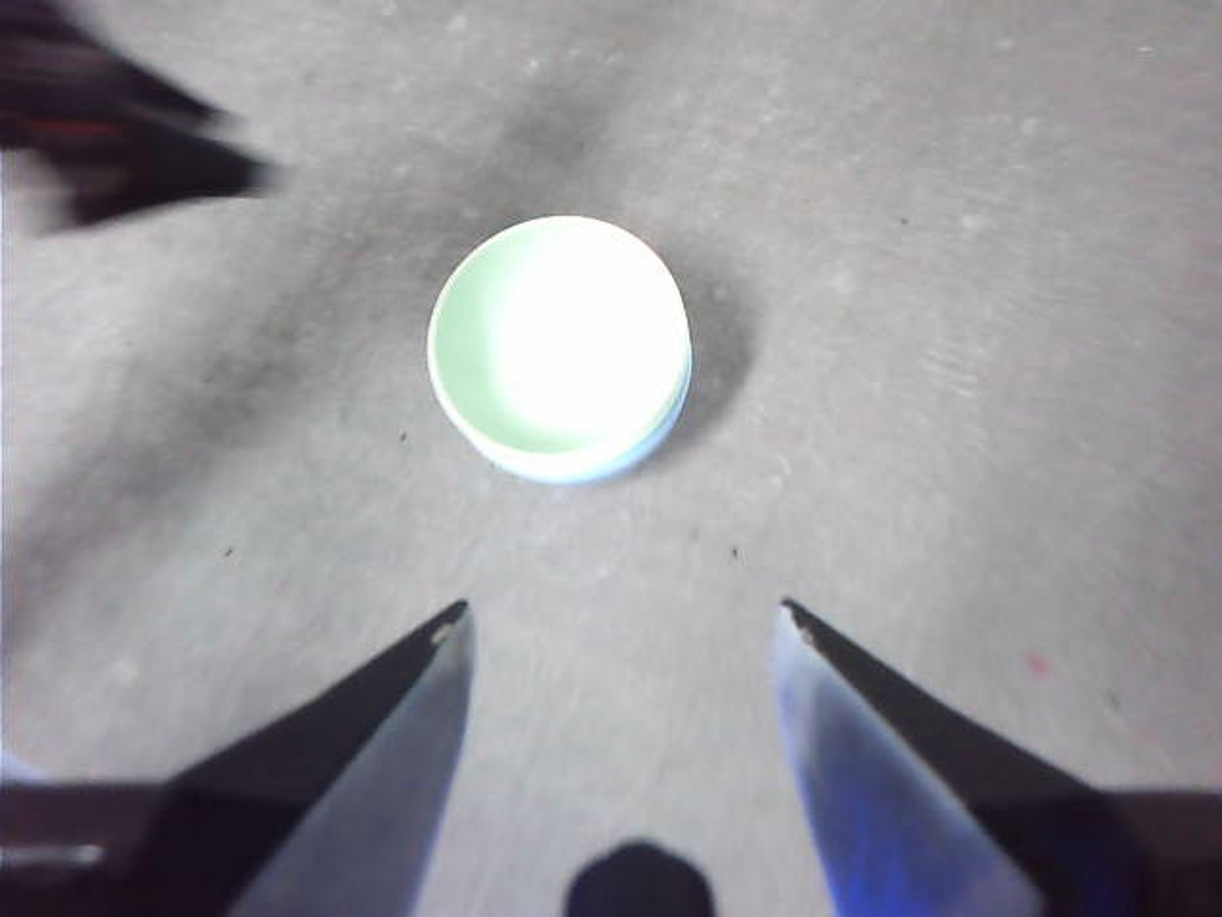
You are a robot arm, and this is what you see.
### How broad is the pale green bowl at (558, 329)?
13.8 centimetres

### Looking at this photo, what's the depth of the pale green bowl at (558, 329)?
51.5 centimetres

